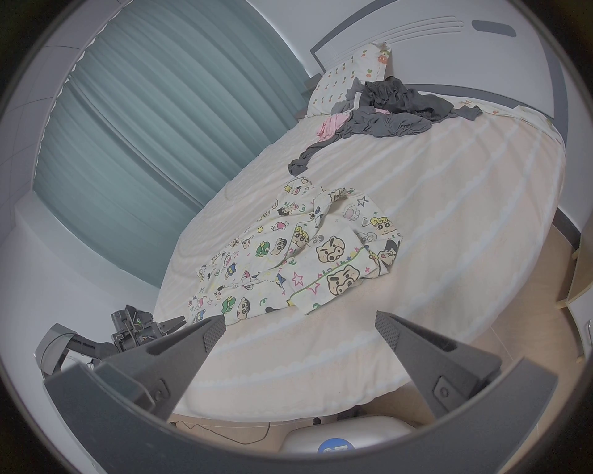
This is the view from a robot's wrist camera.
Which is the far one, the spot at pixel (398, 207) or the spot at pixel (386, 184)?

The spot at pixel (386, 184).

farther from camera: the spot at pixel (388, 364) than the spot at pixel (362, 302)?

No.

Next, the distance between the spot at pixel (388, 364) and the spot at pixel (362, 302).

90 millimeters.

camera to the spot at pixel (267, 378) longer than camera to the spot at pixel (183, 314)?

No.

